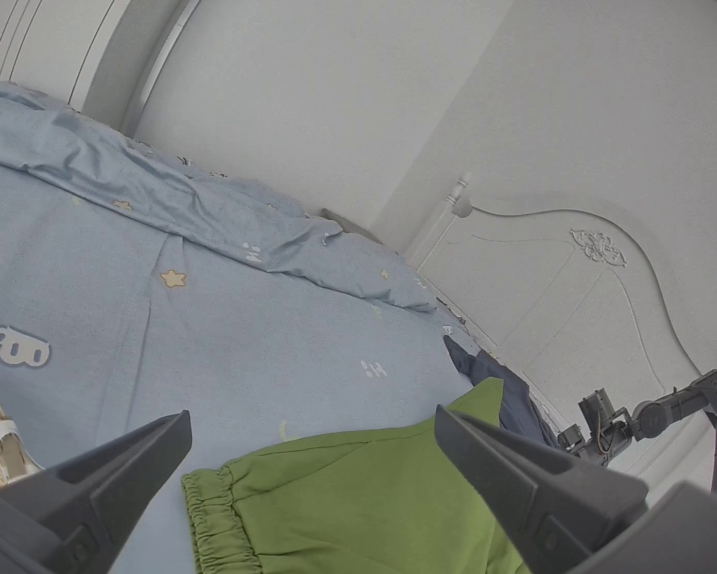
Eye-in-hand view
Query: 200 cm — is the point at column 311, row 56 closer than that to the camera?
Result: yes
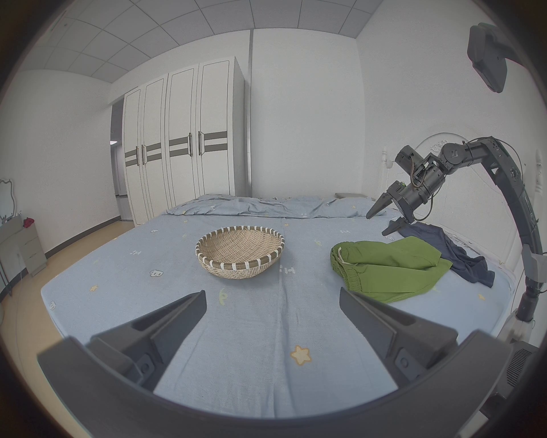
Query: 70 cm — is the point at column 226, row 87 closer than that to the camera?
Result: no
